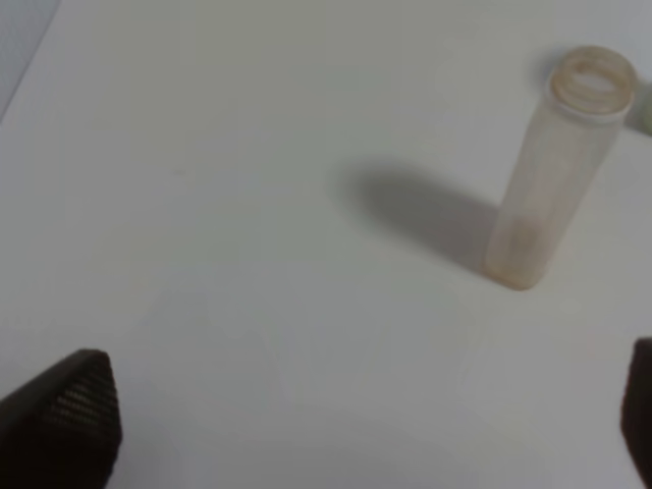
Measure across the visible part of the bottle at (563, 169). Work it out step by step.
Real size ≈ 3.8 cm
Endpoints: (519, 150), (591, 182)
Size in pixels = √((591 − 519)² + (182 − 150)²) = 79 px
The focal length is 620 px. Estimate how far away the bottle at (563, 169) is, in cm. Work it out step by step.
Distance = focal length × real size / size in pixels = 620 × 3.8 / 79 = 29.8 cm
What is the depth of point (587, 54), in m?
0.280
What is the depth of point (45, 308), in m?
0.370
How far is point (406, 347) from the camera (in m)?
0.350
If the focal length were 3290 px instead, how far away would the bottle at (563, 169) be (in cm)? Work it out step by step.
Distance = focal length × real size / size in pixels = 3290 × 3.8 / 79 = 158.3 cm
